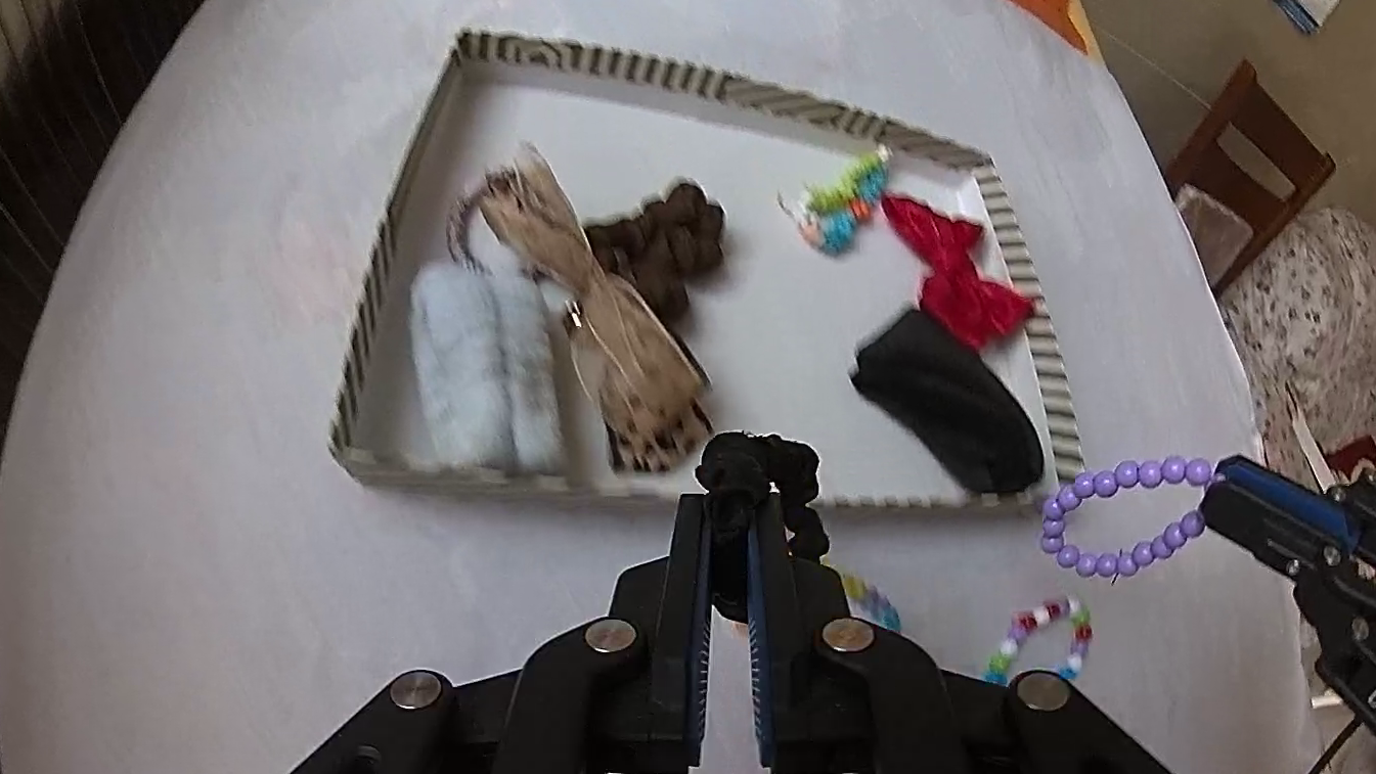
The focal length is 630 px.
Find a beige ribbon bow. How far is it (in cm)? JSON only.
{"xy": [649, 387], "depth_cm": 23.1}
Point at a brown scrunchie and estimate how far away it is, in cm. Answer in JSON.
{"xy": [666, 243], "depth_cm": 27.2}
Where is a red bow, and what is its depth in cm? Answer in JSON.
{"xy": [978, 308], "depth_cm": 31.8}
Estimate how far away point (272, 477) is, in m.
0.191
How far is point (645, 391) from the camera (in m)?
0.230
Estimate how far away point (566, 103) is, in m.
0.317
